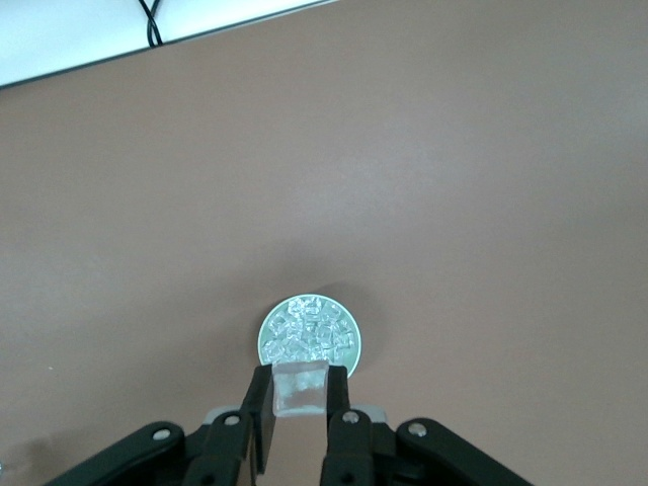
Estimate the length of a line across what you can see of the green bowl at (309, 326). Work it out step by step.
True span ≈ 13.0 cm
Edges: (262, 325), (359, 338)
Span in pixels = √((359 - 262)² + (338 - 325)²) = 98 px
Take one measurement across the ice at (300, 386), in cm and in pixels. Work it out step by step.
True span ≈ 2.2 cm
Edges: (300, 363), (301, 415)
Span in pixels = √((301 - 300)² + (415 - 363)²) = 52 px
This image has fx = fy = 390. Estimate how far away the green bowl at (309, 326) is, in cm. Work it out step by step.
Distance from the camera = focal length · true span / span in pixels = 390 · 13.0 / 98 = 51.7 cm
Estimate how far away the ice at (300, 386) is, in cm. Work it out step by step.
Distance from the camera = focal length · true span / span in pixels = 390 · 2.2 / 52 = 16.5 cm
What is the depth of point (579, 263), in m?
0.57
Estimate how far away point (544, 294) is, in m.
0.57
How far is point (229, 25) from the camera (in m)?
0.54
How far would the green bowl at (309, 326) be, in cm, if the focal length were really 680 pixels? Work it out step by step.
Distance from the camera = focal length · true span / span in pixels = 680 · 13.0 / 98 = 90.2 cm
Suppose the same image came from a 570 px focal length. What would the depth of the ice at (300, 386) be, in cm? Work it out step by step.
Distance from the camera = focal length · true span / span in pixels = 570 · 2.2 / 52 = 24.1 cm
